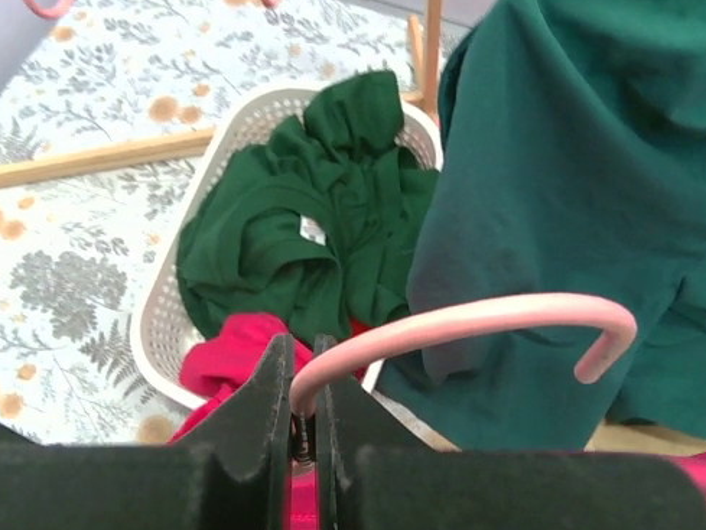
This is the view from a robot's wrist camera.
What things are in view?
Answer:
A white basket with green and red clothes, a hanging green garment, a pink hook, wooden bars, floral fabric and a dark gripper.
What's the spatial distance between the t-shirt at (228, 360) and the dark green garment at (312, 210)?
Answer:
~15.8cm
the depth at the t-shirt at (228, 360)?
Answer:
~48.9cm
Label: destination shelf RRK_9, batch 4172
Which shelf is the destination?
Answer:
RRK_9
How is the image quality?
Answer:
The scene is brightly lit, but the picture is a little soft.
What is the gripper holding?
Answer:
It is holding a pink hanger-like piece with a curved hook.
